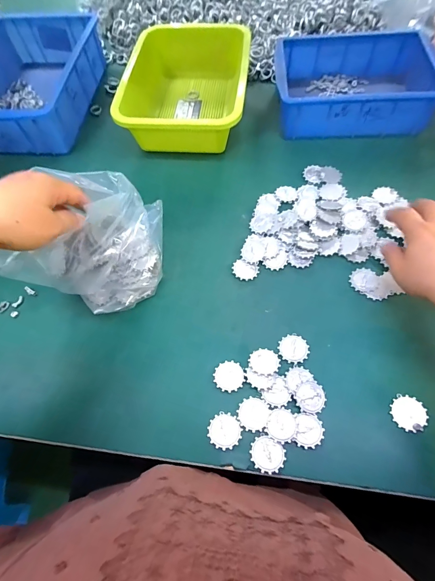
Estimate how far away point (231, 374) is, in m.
0.351
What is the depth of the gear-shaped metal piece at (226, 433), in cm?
32.8
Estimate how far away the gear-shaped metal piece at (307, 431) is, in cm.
32.2
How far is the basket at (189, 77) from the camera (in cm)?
55.0
